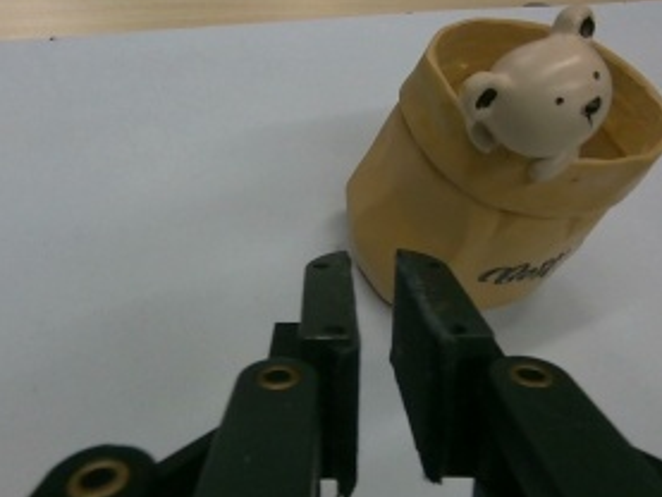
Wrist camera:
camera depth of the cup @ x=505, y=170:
5.2 inches.
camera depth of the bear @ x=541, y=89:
4.4 inches.
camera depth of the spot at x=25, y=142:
7.9 inches.
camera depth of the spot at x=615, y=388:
7.2 inches.
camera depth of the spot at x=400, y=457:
6.0 inches.
